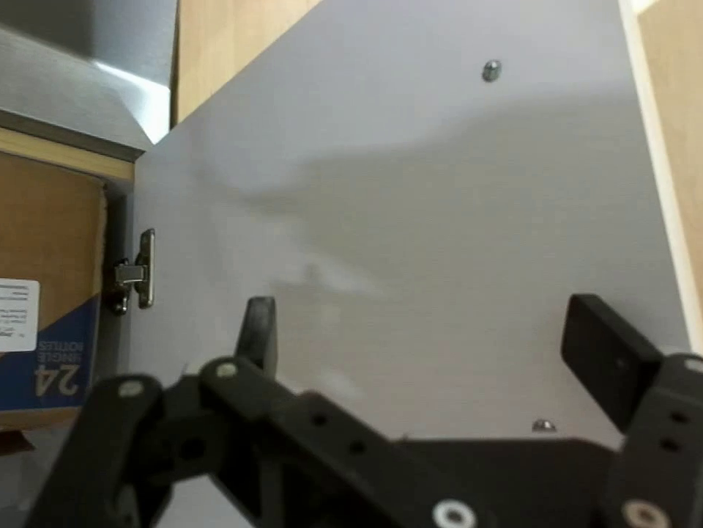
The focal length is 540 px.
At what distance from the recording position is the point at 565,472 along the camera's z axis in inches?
3.57

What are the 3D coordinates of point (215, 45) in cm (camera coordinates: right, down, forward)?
(-13.3, -21.4, 52.1)

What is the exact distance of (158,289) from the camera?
1.265 ft

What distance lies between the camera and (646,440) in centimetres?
9.0

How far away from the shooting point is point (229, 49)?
0.533m

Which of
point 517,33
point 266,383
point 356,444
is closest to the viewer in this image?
point 356,444

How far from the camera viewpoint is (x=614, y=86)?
0.167 metres

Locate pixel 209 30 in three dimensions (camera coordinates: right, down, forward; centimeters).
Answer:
(-13.9, -22.9, 52.1)

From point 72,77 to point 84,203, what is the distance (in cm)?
9.7

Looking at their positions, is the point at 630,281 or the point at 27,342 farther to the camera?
the point at 27,342

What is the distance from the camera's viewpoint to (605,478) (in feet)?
0.293

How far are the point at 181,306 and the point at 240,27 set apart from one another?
1.105 feet

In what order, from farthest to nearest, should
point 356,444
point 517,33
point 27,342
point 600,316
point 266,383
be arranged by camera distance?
point 27,342 > point 517,33 > point 600,316 > point 266,383 > point 356,444

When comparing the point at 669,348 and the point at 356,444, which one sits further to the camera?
the point at 669,348

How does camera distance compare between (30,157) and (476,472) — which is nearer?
(476,472)

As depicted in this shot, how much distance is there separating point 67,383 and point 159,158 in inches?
7.13

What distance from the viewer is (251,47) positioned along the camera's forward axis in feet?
1.834

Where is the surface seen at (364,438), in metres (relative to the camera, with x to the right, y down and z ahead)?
(0.002, 0.028, 0.088)

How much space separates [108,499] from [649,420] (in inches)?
3.52

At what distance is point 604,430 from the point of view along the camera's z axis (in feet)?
0.518

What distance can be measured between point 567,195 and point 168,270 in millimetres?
284

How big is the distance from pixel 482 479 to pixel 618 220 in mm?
105

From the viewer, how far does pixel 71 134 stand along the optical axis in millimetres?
400
